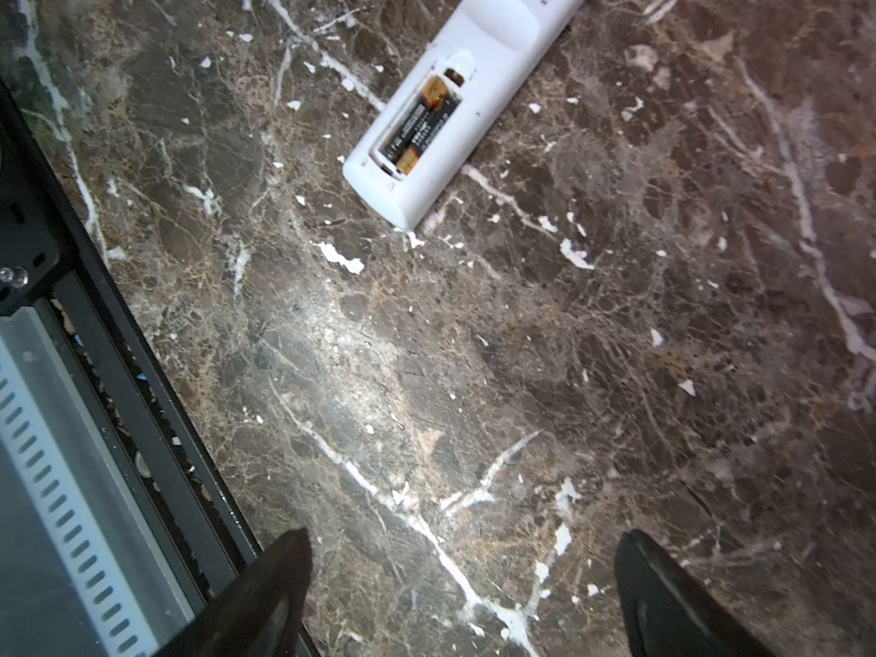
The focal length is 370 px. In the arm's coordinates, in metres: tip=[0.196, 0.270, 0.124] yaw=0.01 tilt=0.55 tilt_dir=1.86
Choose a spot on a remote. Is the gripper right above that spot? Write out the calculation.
Remote: at (450, 107)
Going straight down, the gripper lands at: (489, 450)
Offset right in the image ≈ -0.016 m
Offset up in the image ≈ 0.168 m
Image right, in the arm's axes = (cos(yaw), sin(yaw)) = (cos(0.01), sin(0.01)) = (1.000, 0.010)
Image up, in the arm's axes = (-sin(yaw), cos(yaw)) = (-0.010, 1.000)
Move = offset right · image right + offset up · image up = -0.016 · (1.000, 0.010) + 0.168 · (-0.010, 1.000) = (-0.018, 0.168) m
Goal = tip + move = (0.196, 0.270) + (-0.018, 0.168) = (0.178, 0.438) m
Distance to move = √((-0.018)² + 0.168²) = 0.169 m
Lined up (within 0.02 m)? 0.169 ≥ 0.02, so no
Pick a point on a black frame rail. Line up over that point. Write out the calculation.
Black frame rail: at (108, 341)
Going straight down, the gripper lands at: (489, 450)
Offset right in the image ≈ -0.254 m
Offset up in the image ≈ 0.061 m
Image right, in the arm's axes = (cos(yaw), sin(yaw)) = (cos(0.01), sin(0.01)) = (1.000, 0.010)
Image up, in the arm's axes = (-sin(yaw), cos(yaw)) = (-0.010, 1.000)
Move = offset right · image right + offset up · image up = -0.254 · (1.000, 0.010) + 0.061 · (-0.010, 1.000) = (-0.255, 0.058) m
Goal = tip + move = (0.196, 0.270) + (-0.255, 0.058) = (-0.059, 0.328) m
Distance to move = √((-0.255)² + 0.058²) = 0.262 m
Lined up before the move (within 0.02 m)? 0.262 ≥ 0.02, so no
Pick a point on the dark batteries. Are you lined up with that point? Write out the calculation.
Dark batteries: at (422, 122)
Going straight down, the gripper lands at: (489, 450)
Offset right in the image ≈ -0.031 m
Offset up in the image ≈ 0.164 m
Image right, in the arm's axes = (cos(yaw), sin(yaw)) = (cos(0.01), sin(0.01)) = (1.000, 0.010)
Image up, in the arm's axes = (-sin(yaw), cos(yaw)) = (-0.010, 1.000)
Move = offset right · image right + offset up · image up = -0.031 · (1.000, 0.010) + 0.164 · (-0.010, 1.000) = (-0.033, 0.164) m
Goal = tip + move = (0.196, 0.270) + (-0.033, 0.164) = (0.163, 0.434) m
Distance to move = √((-0.033)² + 0.164²) = 0.167 m
Lined up (within 0.02 m)? 0.167 ≥ 0.02, so no
